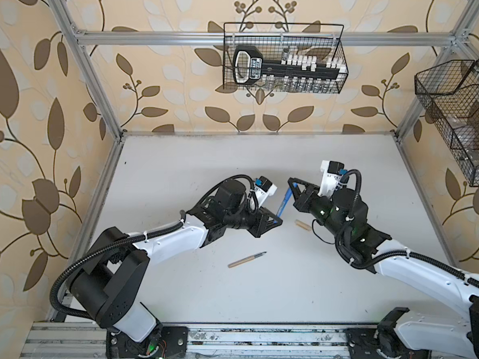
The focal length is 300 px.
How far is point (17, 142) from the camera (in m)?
0.728
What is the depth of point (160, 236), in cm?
53.3
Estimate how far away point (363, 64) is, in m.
1.018
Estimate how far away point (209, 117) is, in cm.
120.8
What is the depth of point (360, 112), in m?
1.182
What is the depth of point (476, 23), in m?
0.872
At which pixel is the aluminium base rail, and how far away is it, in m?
(44, 343), 0.764 m
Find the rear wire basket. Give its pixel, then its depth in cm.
(281, 57), 82.2 cm
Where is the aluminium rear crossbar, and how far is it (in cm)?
(306, 38), 91.6 cm
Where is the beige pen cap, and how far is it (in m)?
(307, 227), 0.950 m
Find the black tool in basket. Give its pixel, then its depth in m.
(250, 66), 0.847 m
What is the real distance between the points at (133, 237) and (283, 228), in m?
0.437
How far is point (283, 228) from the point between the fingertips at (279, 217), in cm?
3.4
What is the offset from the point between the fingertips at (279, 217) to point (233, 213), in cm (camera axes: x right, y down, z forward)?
-12.2, -3.0, -12.3
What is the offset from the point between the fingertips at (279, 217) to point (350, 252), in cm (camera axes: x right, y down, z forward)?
12.2, 3.7, -20.5
